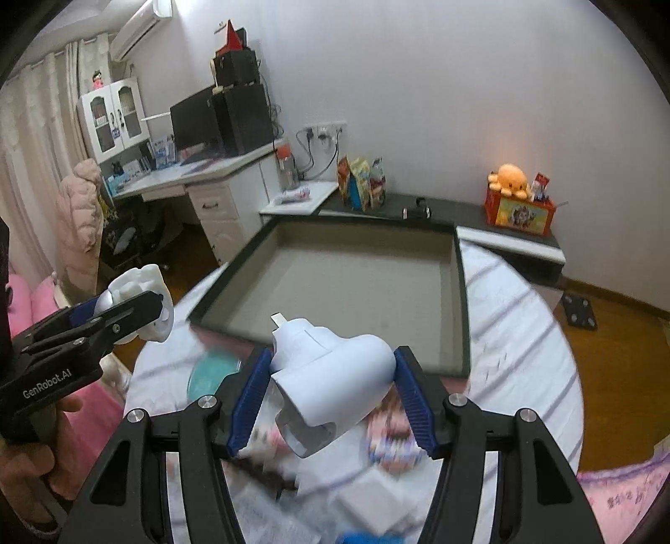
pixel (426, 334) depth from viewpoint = 264 millimeters
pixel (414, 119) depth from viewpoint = 1002 millimeters
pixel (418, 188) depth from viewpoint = 1232 millimeters
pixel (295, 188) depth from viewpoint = 1388 millimeters
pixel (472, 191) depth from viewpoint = 1111 millimeters
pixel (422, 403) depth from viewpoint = 73 millimeters
